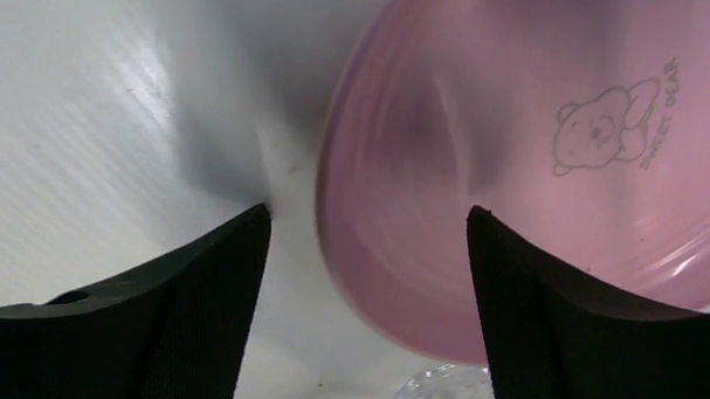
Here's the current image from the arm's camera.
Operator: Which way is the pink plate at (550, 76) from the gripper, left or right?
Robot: I'm going with right.
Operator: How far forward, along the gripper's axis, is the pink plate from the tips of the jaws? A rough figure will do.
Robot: Something like 26 millimetres.
